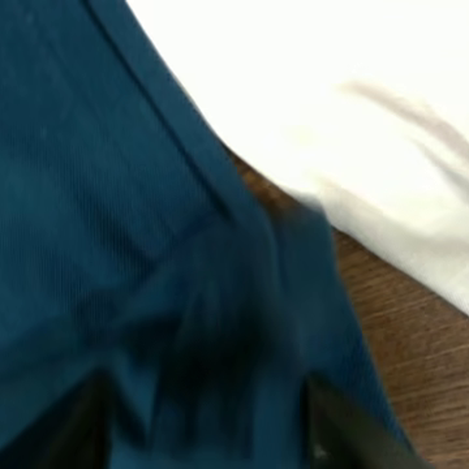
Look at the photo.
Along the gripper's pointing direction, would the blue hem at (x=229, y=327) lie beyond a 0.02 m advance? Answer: Yes
